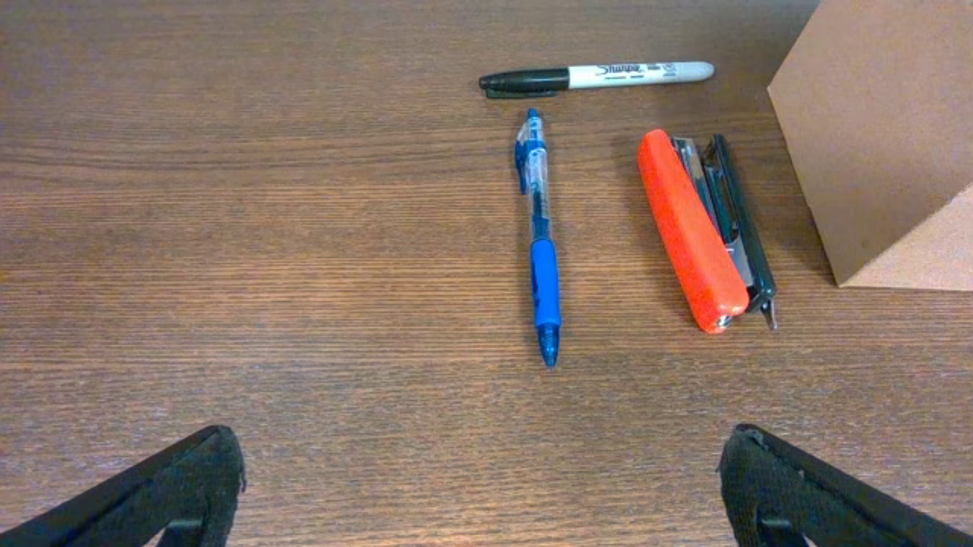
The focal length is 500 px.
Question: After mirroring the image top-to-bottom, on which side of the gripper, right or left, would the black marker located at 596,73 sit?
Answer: Right.

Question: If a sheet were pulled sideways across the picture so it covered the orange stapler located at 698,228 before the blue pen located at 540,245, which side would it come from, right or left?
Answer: Right.

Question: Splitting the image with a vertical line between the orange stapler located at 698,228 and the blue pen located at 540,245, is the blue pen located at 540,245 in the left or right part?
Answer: Left.

